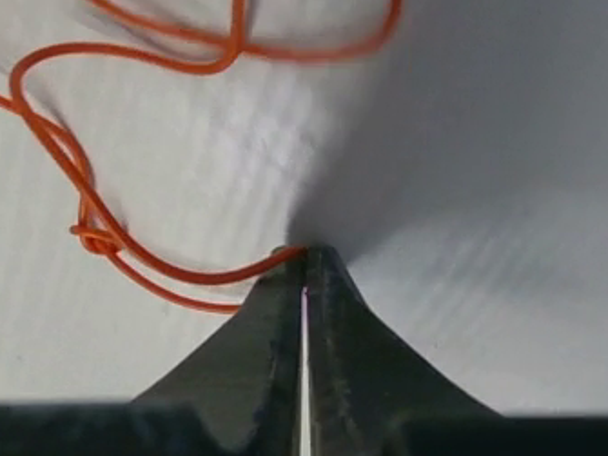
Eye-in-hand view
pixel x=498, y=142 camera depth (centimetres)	12.4
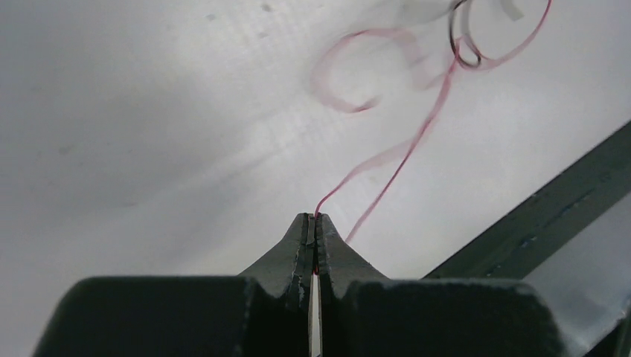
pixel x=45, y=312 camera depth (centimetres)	19.4
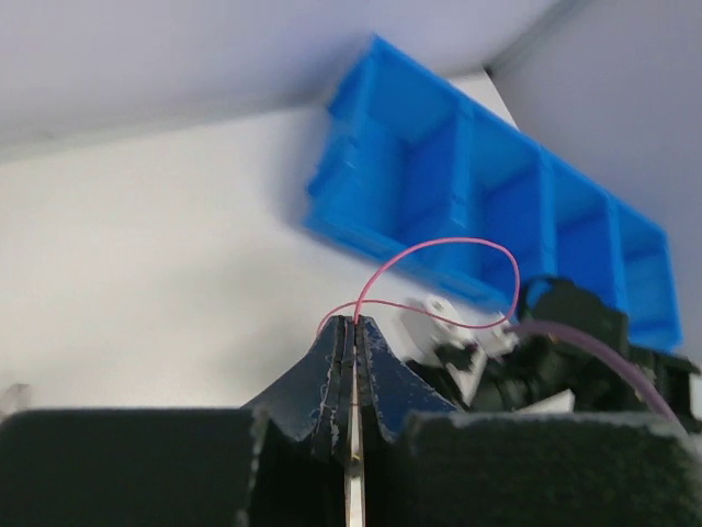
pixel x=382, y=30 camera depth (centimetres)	61.3
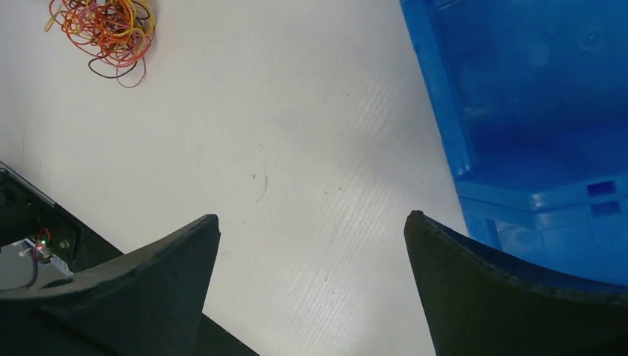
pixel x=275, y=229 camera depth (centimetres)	37.1
